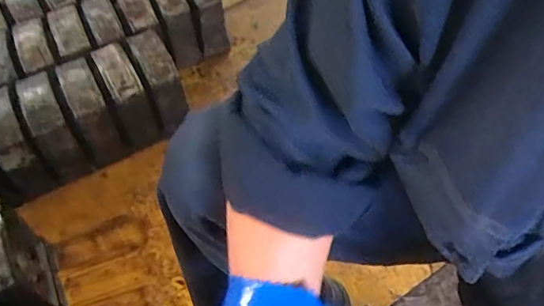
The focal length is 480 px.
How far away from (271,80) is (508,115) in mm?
134

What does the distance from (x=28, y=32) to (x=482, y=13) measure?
1.014 metres

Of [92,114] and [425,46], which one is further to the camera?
[92,114]

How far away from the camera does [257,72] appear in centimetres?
31.1

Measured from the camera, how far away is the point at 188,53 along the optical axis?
1.108 m

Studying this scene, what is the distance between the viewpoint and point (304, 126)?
28.8cm

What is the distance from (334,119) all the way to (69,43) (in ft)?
2.846

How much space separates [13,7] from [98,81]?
0.399m

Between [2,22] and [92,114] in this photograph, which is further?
[2,22]

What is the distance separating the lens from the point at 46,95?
905 millimetres

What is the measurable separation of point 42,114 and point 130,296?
35.9cm

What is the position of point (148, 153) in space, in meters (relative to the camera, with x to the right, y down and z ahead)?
(-0.258, 0.002, 1.004)

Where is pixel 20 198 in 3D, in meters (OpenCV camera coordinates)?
(-0.484, 0.088, 0.928)

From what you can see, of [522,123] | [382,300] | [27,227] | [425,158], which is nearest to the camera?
[522,123]

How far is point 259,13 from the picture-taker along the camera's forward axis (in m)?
1.177

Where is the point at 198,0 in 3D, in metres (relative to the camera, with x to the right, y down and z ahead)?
(-0.156, -0.322, 1.015)

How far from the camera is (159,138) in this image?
100.8cm

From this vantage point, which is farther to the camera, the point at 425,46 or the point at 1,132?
the point at 1,132

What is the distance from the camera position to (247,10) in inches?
46.74

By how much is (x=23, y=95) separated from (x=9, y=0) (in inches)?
13.73

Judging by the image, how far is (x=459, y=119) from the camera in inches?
9.87

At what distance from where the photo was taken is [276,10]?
1.174m

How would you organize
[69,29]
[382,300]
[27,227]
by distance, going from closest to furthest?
1. [382,300]
2. [27,227]
3. [69,29]
